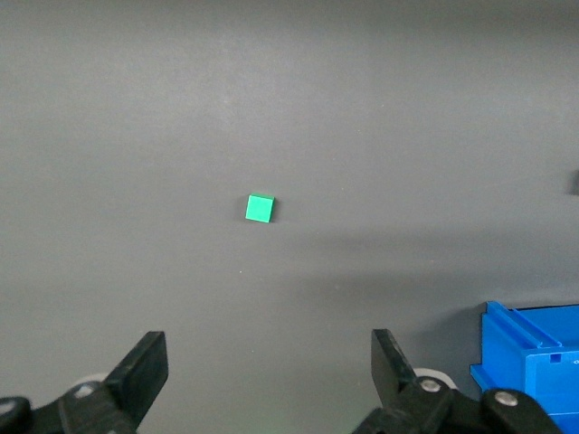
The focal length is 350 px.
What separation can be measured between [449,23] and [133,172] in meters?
0.514

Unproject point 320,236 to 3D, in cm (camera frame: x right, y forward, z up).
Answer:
(4.5, 55.7, -2.5)

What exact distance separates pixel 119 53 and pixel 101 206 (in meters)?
0.232

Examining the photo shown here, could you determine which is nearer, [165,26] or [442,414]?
[442,414]

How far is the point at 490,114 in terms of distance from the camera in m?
0.516

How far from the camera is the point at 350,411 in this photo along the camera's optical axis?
2.034 ft

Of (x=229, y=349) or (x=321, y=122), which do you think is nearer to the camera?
(x=321, y=122)

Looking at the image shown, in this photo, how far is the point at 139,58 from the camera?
20.04 inches

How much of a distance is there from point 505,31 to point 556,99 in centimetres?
12.6

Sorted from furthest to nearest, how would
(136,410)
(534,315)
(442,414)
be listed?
(534,315) > (136,410) > (442,414)

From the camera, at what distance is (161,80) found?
20.26 inches

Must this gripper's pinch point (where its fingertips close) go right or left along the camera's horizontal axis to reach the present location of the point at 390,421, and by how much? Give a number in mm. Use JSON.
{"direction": "right", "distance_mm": 34}

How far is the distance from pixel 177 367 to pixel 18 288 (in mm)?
298

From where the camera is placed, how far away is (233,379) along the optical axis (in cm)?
61.1

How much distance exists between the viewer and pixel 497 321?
1.773 feet

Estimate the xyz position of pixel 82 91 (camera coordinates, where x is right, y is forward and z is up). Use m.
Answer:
(-0.313, 0.520, 0.193)

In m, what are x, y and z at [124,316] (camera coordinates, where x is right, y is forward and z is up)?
(-0.285, 0.591, -0.162)

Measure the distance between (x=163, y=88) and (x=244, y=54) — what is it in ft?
0.428

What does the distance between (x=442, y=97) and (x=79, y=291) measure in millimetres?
657

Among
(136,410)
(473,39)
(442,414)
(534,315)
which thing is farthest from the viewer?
(534,315)

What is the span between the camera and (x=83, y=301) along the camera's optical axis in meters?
0.588

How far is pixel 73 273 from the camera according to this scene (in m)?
0.578

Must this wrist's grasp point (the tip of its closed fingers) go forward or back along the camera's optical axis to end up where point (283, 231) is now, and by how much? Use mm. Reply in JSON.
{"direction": "forward", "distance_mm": 393}

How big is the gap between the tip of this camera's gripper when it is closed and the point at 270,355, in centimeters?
46.9

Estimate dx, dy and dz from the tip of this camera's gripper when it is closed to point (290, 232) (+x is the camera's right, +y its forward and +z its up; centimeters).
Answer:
(0.8, 39.3, 4.3)

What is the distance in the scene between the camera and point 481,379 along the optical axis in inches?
22.47

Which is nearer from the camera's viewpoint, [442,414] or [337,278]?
[442,414]
